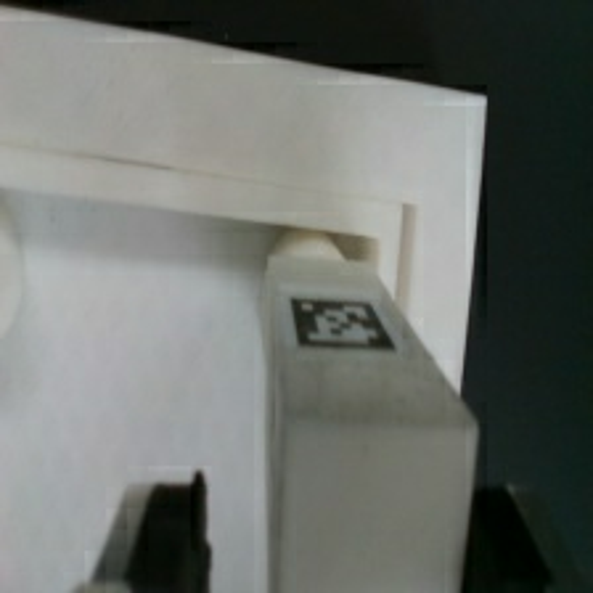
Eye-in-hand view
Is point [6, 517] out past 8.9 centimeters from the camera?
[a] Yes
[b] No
[a] Yes
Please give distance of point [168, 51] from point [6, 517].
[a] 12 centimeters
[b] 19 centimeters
[a] 12 centimeters
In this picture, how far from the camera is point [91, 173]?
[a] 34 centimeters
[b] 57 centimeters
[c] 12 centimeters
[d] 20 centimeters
[c] 12 centimeters
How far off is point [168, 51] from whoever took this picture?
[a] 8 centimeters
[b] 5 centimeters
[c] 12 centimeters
[c] 12 centimeters
